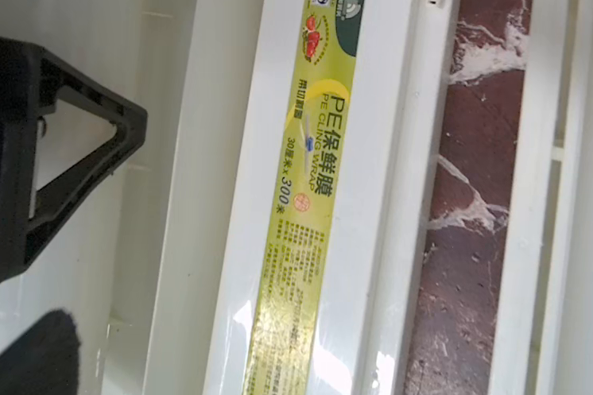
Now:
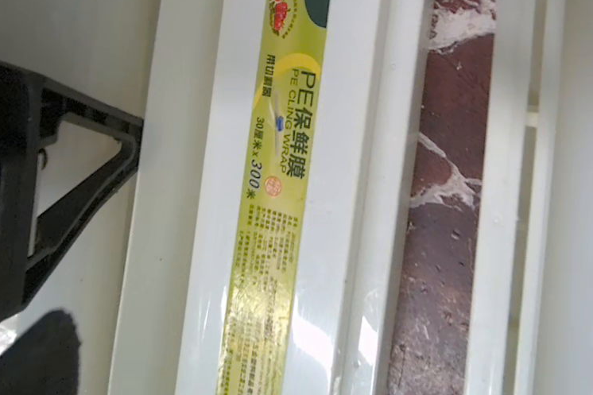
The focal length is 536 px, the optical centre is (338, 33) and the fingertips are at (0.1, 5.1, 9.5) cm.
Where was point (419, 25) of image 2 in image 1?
[442, 56]
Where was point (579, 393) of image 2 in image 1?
out of view
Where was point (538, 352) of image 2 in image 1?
[557, 372]
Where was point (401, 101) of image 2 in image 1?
[424, 126]
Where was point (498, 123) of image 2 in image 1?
[526, 155]
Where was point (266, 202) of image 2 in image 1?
[295, 217]
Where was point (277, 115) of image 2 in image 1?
[307, 136]
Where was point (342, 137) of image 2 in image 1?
[368, 158]
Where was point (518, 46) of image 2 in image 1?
[547, 85]
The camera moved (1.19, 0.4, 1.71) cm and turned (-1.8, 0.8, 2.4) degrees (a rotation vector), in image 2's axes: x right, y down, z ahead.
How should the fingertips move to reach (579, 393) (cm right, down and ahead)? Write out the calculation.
In image 1: out of view, so can't triangulate
Estimated depth ≈ 14.6 cm
Right of the camera ≈ 6.6 cm
Down from the camera ≈ 9.2 cm
From the fingertips = (right, down, depth) - fingertips = (6.6, 9.2, 14.6) - (0.1, 5.1, 9.5) = (6.5, 4.1, 5.1) cm
Between the fingers? no
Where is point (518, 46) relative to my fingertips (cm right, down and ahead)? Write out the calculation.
In image 1: (547, 85)
Lens distortion: small, but non-square pixels can throw off triangulation
Estimated depth ≈ 15.3 cm
Right of the camera = (x - centre x) × depth / focal length = (518 - 338) × 15.3 / 536 = 5.1 cm
Down from the camera = (y - centre y) × depth / focal length = (46 - 33) × 15.3 / 536 = 0.4 cm
From the fingertips = (right, down, depth) - fingertips = (5.1, 0.4, 15.3) - (0.1, 5.1, 9.5) = (5.0, -4.7, 5.8) cm
Between the fingers? no
